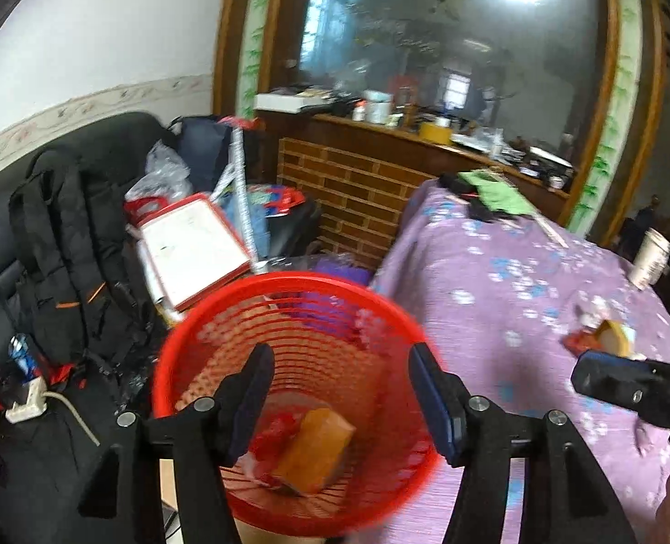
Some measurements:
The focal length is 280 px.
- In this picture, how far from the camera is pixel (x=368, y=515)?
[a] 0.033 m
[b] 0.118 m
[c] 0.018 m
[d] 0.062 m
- b
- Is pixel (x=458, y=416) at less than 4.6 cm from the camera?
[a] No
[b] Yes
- a
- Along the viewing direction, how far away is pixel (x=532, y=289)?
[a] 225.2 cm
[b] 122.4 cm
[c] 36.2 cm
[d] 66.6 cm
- c
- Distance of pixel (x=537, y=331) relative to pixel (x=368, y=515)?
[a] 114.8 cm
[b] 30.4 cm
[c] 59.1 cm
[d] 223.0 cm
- b
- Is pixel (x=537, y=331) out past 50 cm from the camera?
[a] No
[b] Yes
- a
